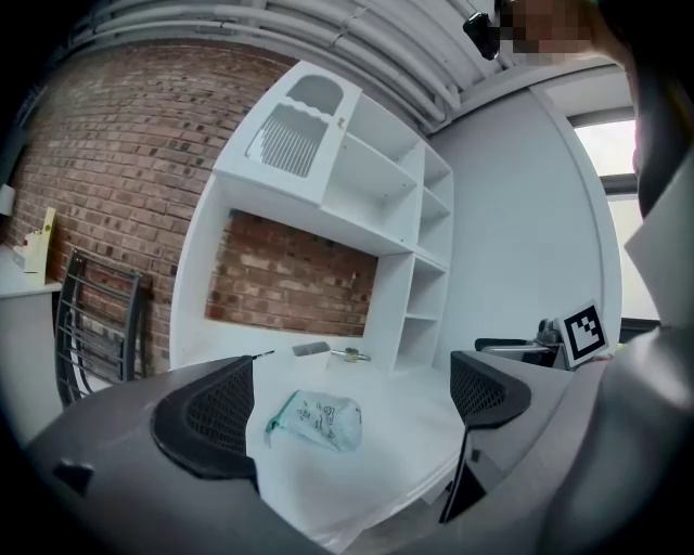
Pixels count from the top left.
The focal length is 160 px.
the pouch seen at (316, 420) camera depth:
26 cm
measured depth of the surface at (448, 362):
80 cm
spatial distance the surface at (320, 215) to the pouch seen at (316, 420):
52 cm
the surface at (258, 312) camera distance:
63 cm
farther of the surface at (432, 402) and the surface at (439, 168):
The surface at (439, 168)
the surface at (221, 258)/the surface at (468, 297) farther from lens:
The surface at (468, 297)
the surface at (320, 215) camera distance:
48 cm
